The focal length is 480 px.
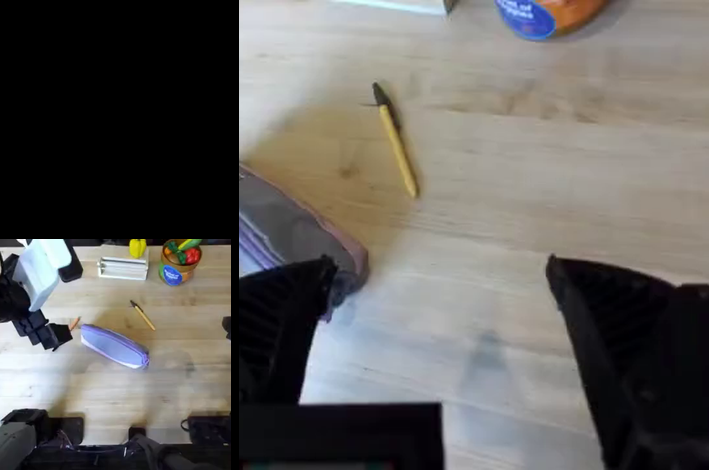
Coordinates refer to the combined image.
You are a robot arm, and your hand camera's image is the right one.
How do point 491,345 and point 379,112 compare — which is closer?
point 491,345

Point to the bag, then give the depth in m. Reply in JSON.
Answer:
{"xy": [262, 215], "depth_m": 0.400}

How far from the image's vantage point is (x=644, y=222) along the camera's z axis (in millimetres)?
441

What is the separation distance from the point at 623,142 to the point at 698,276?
0.139 m

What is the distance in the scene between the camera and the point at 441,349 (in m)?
0.435

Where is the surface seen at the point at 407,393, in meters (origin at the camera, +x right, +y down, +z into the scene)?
(-0.060, 0.143, 0.429)

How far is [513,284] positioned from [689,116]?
228mm

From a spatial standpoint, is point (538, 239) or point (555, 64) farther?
point (555, 64)

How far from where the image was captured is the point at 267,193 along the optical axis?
0.438 meters

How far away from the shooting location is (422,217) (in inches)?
18.70

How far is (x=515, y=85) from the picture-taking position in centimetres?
50.2

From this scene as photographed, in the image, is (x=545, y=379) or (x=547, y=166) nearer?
(x=545, y=379)

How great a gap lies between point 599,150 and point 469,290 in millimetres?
183

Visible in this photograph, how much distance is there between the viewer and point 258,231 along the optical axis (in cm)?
38.2

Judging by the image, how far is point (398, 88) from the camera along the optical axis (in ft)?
1.715

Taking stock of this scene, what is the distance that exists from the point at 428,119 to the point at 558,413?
0.313 m

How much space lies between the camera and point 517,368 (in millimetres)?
421

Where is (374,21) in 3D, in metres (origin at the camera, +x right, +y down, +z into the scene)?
(-0.118, -0.253, 0.554)
